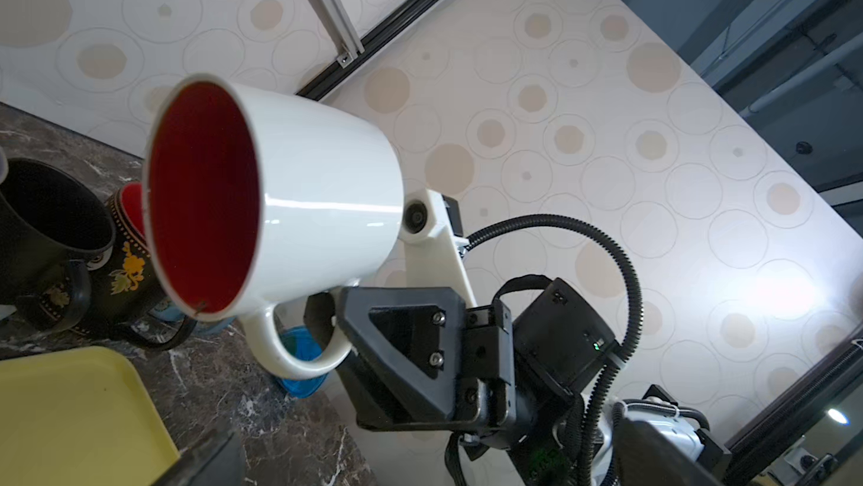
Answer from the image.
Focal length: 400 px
Query: If the gripper always grabs whichever remaining object is closest to the camera, would it grab the white mug at (271, 177) earlier than the black mug at (18, 234)?
Result: yes
Query: Because of the yellow tray at (15, 450), which side of the frame is the safe lane, left or right?
Result: right
Query: If the wrist camera were rolled a half turn about its viewing axis before the shot, which side of the white mug at (271, 177) would the black mug at (18, 234) appear on, left or right?
Result: right
Query: If you reflected this image in a mirror held along its side edge, would the reflection show the white mug at (271, 177) to the left or right of the black mug at (18, 234)?
Result: left
Query: If depth keying removed only the more distant of the white mug at (271, 177) and the black mug at (18, 234), would the black mug at (18, 234) stay in the picture?
Result: no
